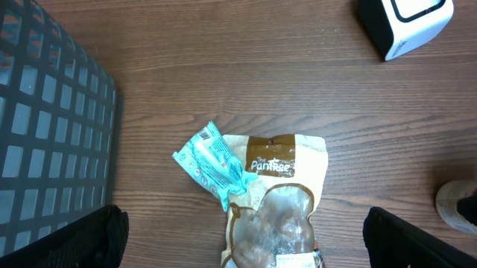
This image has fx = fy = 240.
> If the teal packet at column 206, row 158 and the bottle at column 456, row 198 were both pushed rightward across the camera's view, which of the bottle at column 456, row 198 or the teal packet at column 206, row 158 would be in the lead?
[1] the bottle
[2] the teal packet
[1] the bottle
> Leave the rightmost of the two items and take the other. Which one gets taken, the teal packet at column 206, row 158 or the bottle at column 456, row 198?
[1] the bottle
[2] the teal packet
[2] the teal packet
> Would shifting the gripper slightly rightward, as seen by the camera, bring it nearer to the snack pouch at column 270, row 234?
[1] no
[2] yes
[2] yes
